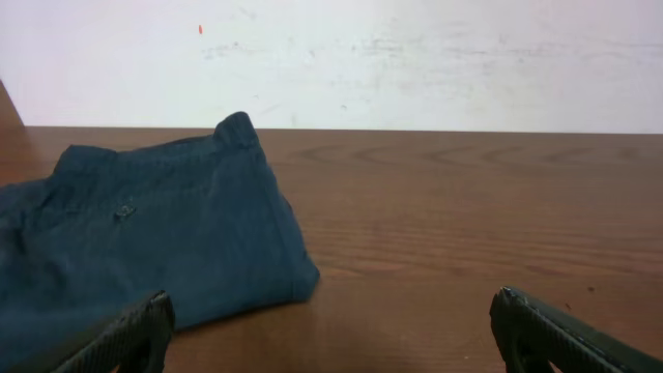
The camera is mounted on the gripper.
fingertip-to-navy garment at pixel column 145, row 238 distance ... 8.7 inches
